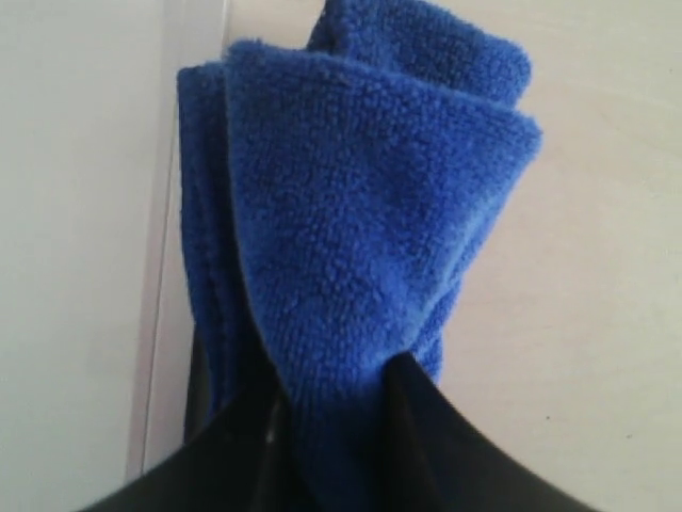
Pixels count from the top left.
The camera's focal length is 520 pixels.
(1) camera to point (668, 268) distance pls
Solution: 156 millimeters.
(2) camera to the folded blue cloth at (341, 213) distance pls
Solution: 87 millimeters.
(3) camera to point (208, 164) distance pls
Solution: 99 millimeters.
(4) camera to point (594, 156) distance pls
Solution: 150 millimeters.
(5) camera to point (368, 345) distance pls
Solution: 89 millimeters.
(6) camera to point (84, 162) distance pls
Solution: 132 millimeters.
